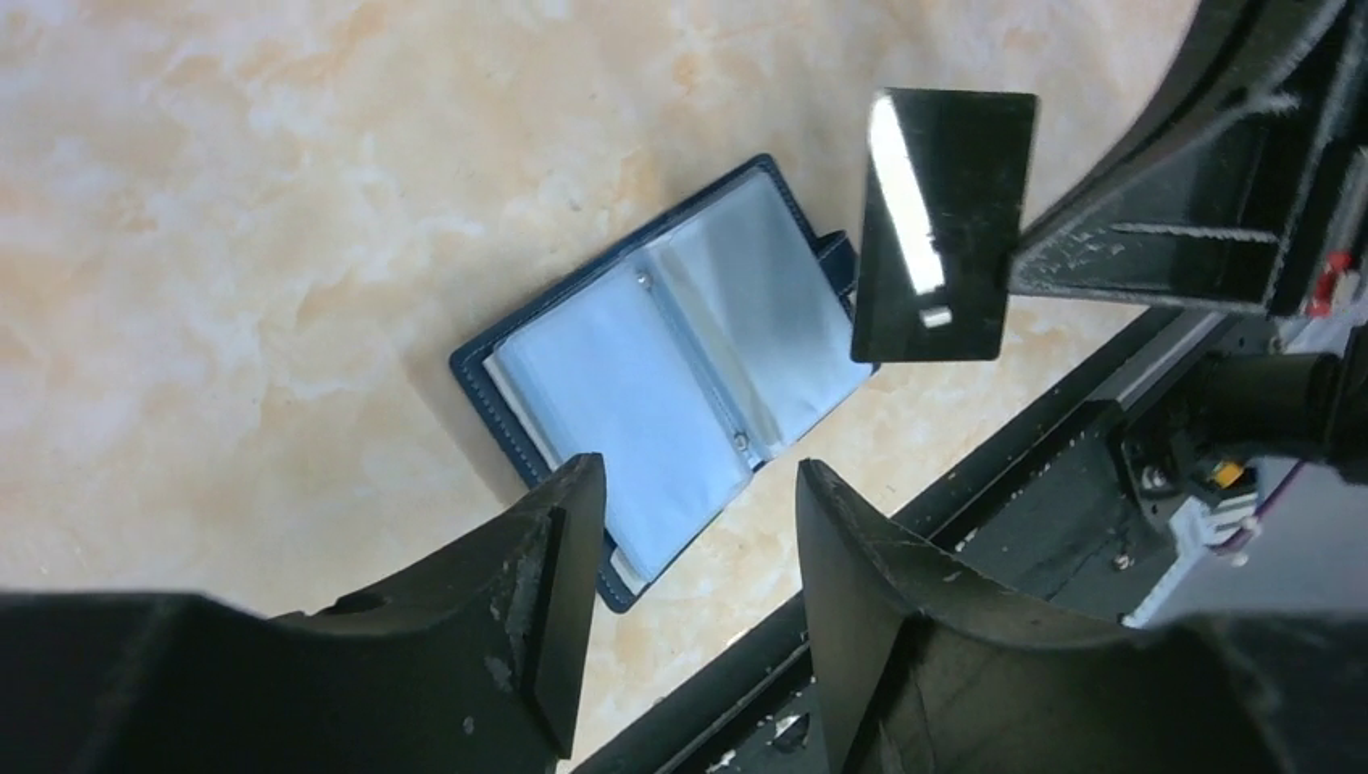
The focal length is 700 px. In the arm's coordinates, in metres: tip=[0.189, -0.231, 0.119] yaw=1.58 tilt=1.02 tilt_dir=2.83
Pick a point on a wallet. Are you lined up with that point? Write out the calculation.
Wallet: at (671, 363)
Spot straight below the gripper: (555, 462)
Gap right in the image ≈ 0.037 m
Gap up in the image ≈ 0.036 m
Image right, in the arm's axes = (cos(yaw), sin(yaw)) = (cos(1.58), sin(1.58)) = (-0.009, 1.000)
Image up, in the arm's axes = (-sin(yaw), cos(yaw)) = (-1.000, -0.009)
Move = gap right × image right + gap up × image up = 0.037 × (-0.009, 1.000) + 0.036 × (-1.000, -0.009) = (-0.036, 0.037) m
New position = tip + move = (0.189, -0.231) + (-0.036, 0.037) = (0.153, -0.194) m
Length of the move = √((-0.036)² + 0.037²) = 0.052 m
Lined up (within 0.02 m)? 0.052 ≥ 0.02, so no
